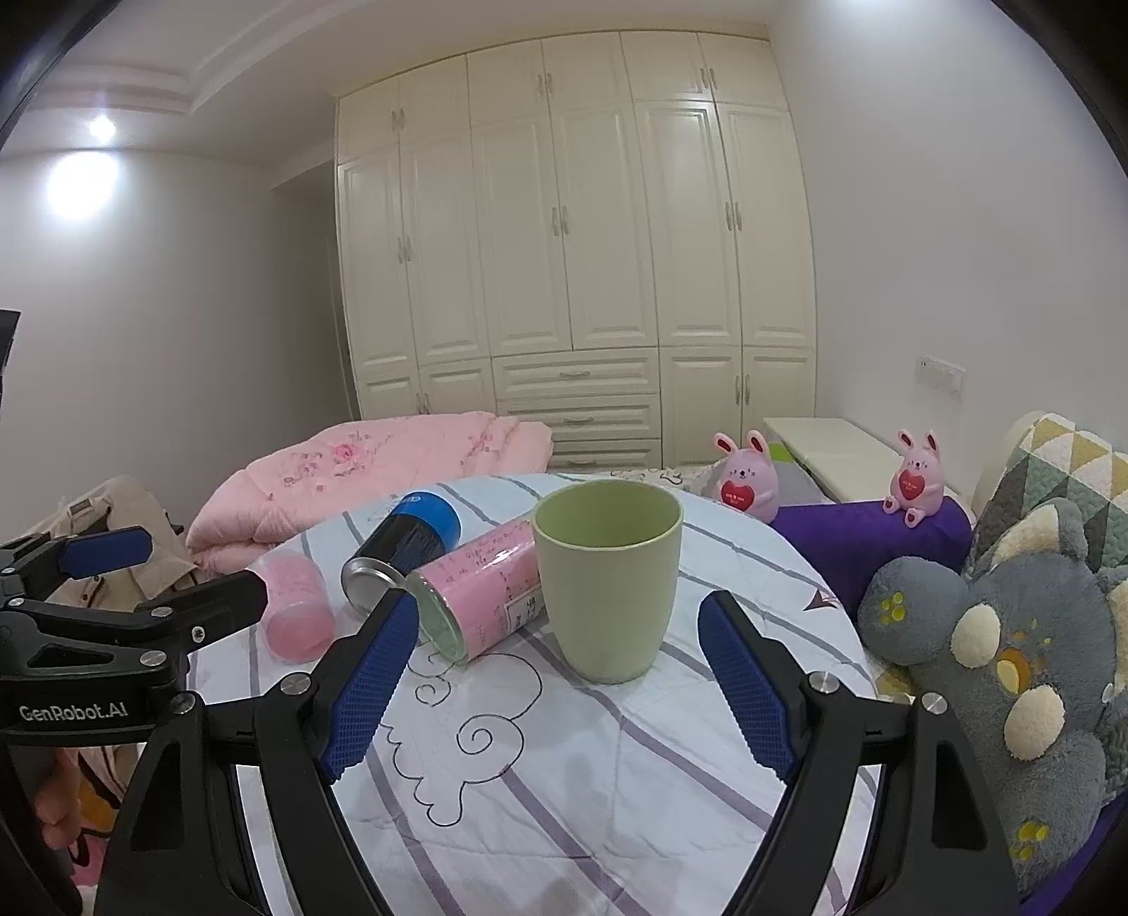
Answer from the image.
Determine whether the light green cup is wider than 50 millimeters. Yes or no?
yes
Which is at less depth: the pink-and-mint cylindrical can at pixel (479,592) or the light green cup?
the light green cup
Between the pink-and-mint cylindrical can at pixel (479,592) and the light green cup at pixel (589,554), what's the distance, in mm?
about 87 millimeters
